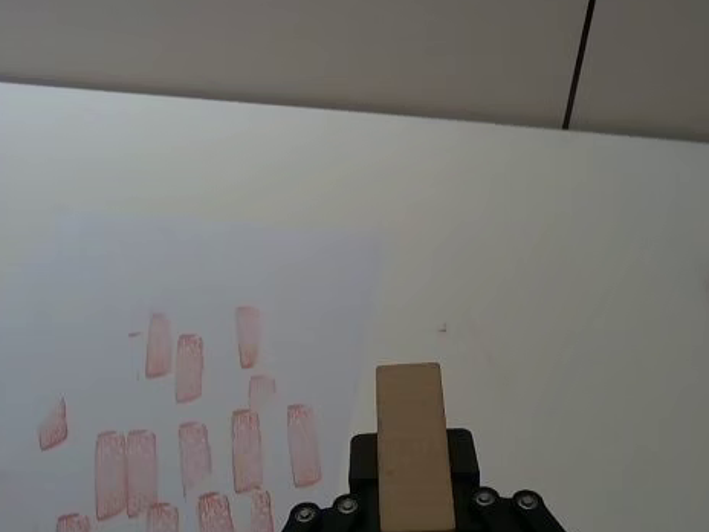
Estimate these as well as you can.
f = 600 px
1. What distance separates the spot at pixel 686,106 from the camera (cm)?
Approx. 42.0 cm
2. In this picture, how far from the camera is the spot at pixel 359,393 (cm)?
Approx. 29.0 cm
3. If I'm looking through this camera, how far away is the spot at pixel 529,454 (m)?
Approx. 0.261 m
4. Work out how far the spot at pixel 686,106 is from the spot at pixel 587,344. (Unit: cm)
Approx. 22.6 cm
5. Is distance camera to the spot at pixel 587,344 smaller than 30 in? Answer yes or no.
Yes
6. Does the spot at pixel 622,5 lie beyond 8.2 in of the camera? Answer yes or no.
Yes
